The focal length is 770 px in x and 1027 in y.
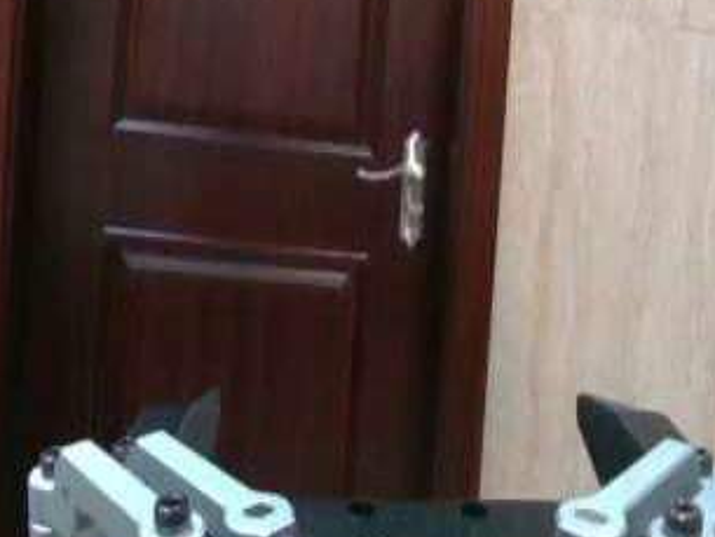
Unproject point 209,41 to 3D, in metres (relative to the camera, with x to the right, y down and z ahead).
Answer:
(-0.245, -0.284, 1.230)

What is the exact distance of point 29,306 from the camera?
1.233 meters

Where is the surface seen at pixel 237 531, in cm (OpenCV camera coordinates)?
(-2.1, 3.4, 13.6)

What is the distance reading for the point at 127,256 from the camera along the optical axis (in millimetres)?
1243

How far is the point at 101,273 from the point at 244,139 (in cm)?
28.4

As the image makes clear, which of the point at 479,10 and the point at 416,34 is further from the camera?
the point at 416,34

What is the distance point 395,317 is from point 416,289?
0.166 feet

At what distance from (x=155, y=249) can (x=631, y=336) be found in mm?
788

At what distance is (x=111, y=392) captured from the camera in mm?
1261

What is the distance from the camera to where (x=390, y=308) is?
1.297m

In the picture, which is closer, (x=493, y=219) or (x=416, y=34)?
(x=493, y=219)

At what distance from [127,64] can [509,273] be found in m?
0.670

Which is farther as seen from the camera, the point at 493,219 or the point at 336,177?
the point at 336,177

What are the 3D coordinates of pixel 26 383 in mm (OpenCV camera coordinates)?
(-536, 137, 1244)

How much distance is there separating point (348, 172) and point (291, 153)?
0.097 m

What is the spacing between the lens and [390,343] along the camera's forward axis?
1302 mm

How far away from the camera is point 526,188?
120.9cm

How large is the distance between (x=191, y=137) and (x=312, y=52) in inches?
8.97

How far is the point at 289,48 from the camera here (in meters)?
1.244

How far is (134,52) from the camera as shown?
1218mm

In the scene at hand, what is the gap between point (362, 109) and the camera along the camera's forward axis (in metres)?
1.265
